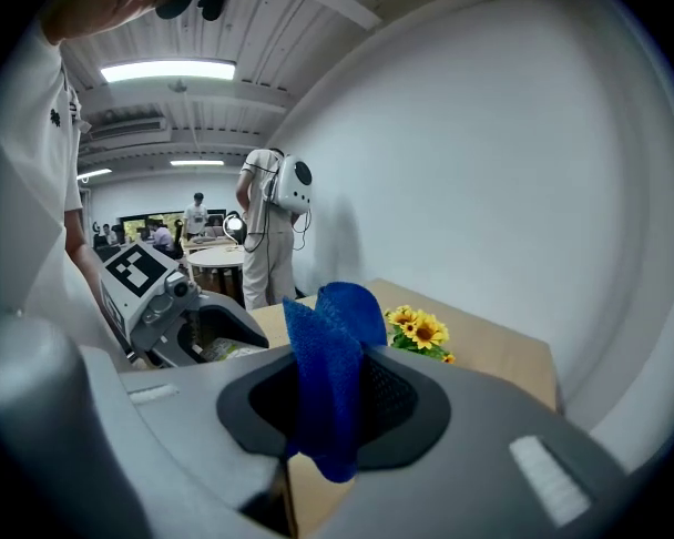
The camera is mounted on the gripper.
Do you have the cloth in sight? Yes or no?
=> Yes.
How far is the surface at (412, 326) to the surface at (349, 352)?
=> Around 32.2 centimeters.
